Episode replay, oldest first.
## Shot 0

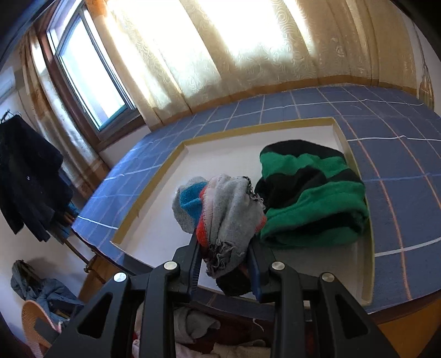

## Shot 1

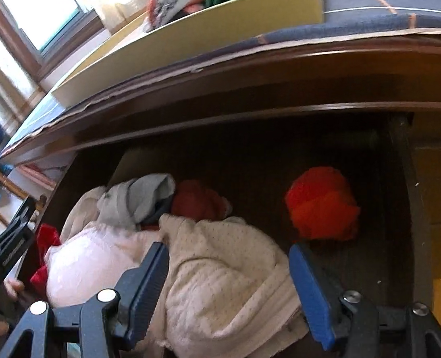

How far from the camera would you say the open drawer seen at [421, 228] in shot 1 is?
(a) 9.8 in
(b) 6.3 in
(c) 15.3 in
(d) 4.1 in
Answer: d
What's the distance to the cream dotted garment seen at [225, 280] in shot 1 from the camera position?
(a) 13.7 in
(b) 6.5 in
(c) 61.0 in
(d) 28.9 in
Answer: b
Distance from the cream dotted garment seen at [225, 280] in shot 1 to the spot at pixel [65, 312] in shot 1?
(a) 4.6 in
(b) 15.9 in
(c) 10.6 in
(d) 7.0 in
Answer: a
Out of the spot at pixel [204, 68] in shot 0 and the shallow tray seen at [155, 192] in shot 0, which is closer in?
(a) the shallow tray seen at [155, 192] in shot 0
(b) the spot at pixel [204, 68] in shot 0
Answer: a
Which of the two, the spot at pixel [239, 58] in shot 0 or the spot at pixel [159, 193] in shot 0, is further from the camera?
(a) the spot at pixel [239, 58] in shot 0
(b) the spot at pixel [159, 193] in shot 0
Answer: a
